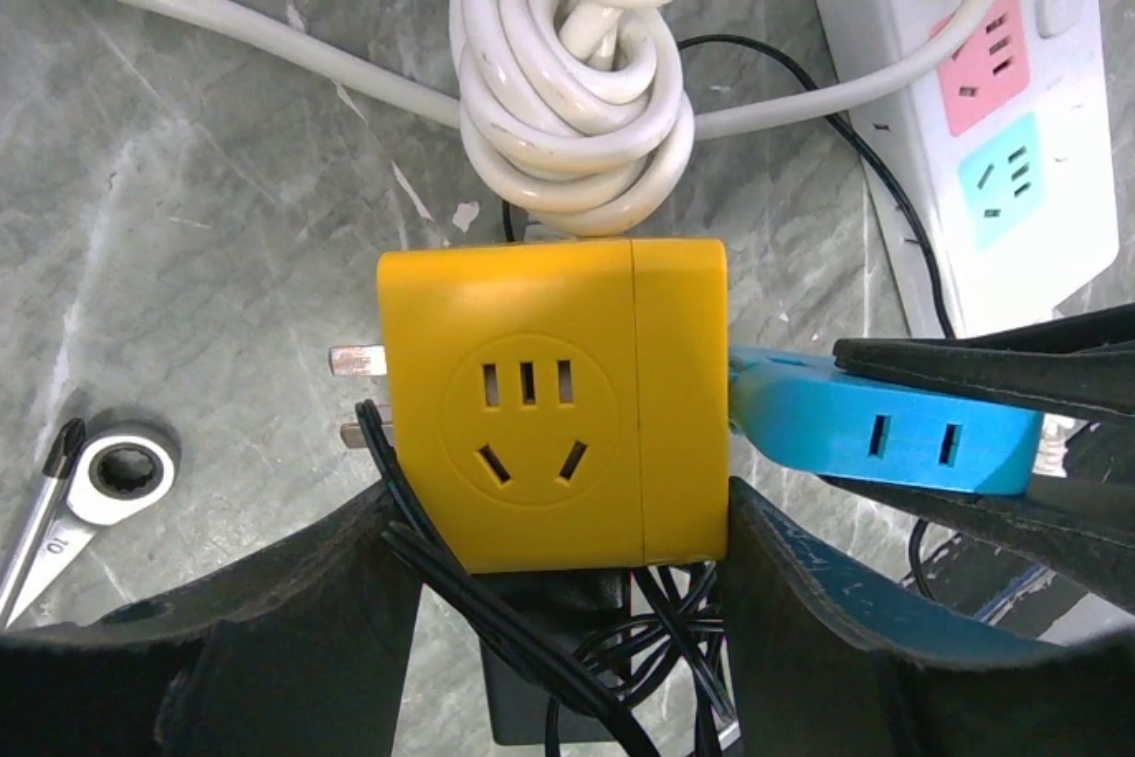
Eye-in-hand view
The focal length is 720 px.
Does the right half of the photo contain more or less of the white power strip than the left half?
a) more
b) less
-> a
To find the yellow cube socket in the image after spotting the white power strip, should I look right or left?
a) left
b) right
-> a
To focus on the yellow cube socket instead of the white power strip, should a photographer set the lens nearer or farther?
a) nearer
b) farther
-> a
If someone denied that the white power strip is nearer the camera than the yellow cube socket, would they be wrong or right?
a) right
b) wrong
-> a
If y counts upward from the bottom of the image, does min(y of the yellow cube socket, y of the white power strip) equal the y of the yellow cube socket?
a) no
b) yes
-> b
